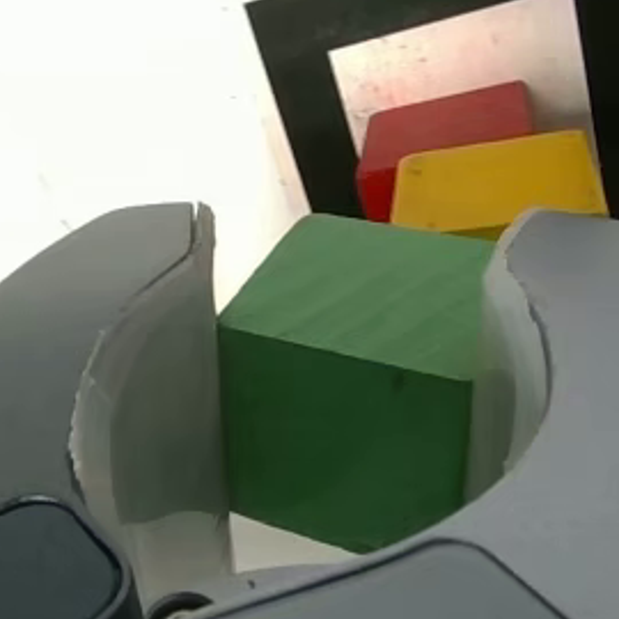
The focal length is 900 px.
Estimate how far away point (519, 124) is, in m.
0.211
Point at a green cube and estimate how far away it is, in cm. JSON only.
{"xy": [340, 473], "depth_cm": 12.0}
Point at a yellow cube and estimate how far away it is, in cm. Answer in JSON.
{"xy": [461, 191], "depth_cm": 18.2}
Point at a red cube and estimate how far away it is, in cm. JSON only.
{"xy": [491, 113], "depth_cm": 21.9}
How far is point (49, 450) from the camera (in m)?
0.079
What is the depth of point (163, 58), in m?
0.248
